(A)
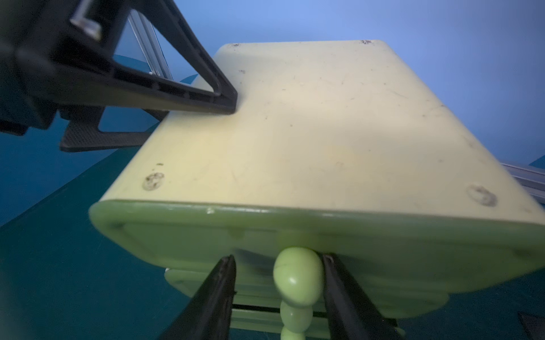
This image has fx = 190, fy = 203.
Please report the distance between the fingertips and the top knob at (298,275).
0.020 m.
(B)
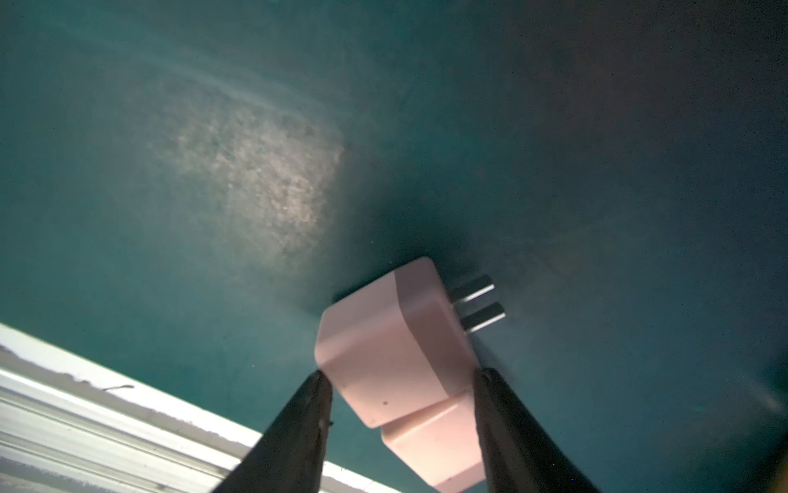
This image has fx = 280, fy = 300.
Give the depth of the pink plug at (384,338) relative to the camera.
0.087 m.
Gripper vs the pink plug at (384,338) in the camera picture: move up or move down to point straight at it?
Up.
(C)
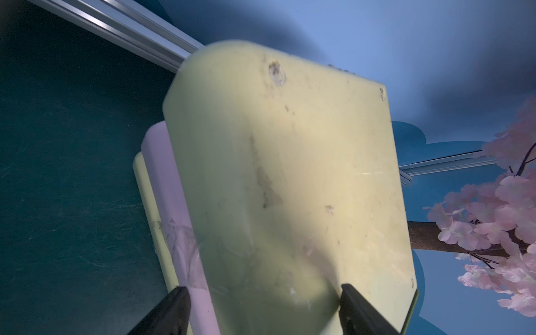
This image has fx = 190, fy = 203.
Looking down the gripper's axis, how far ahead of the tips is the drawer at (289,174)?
0.010 m.
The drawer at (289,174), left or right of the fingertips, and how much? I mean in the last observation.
0.011 m to the right.
